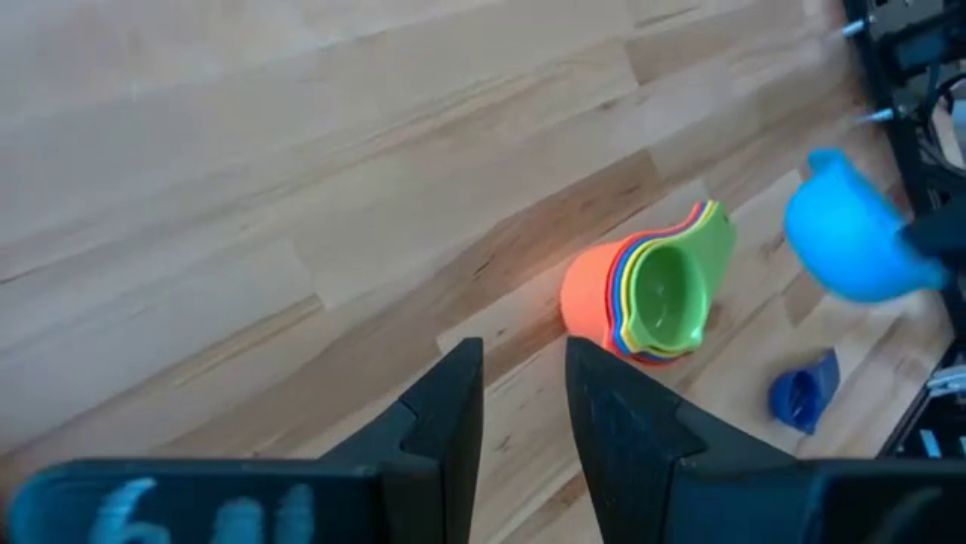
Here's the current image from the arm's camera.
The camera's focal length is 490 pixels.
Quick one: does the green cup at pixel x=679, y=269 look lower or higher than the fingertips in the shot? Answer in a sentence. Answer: In the shot, the green cup at pixel x=679, y=269 appears higher than the fingertips.
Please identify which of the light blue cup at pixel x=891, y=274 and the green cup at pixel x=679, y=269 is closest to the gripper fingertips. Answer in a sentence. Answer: The closer one is the light blue cup.
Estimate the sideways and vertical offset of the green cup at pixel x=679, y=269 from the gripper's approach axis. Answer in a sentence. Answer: Go 11.4 cm right and 4.8 cm down.
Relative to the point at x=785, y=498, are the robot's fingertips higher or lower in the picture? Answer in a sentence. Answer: The robot's fingertips are higher in the picture.
